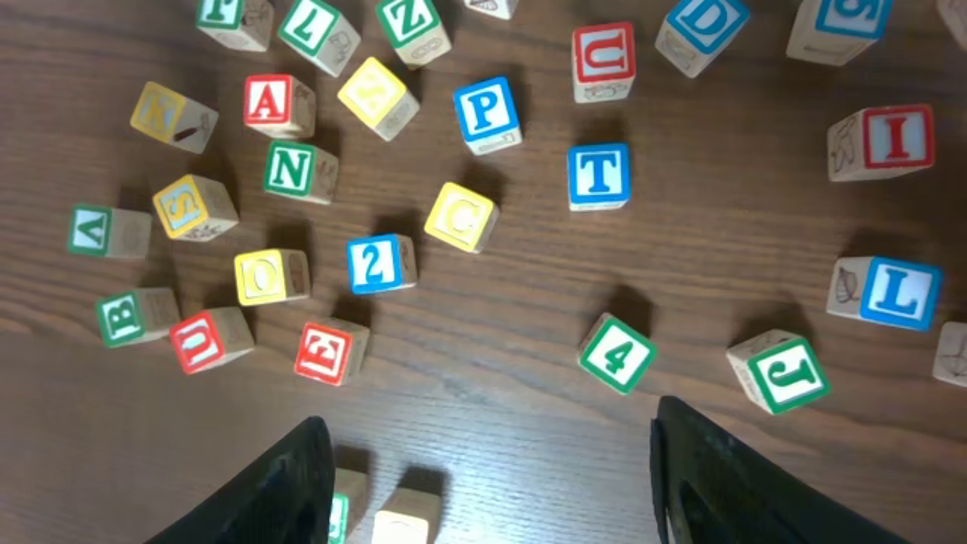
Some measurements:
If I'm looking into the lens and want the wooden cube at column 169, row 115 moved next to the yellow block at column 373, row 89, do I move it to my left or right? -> Left.
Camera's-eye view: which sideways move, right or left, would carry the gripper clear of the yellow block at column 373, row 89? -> Right.
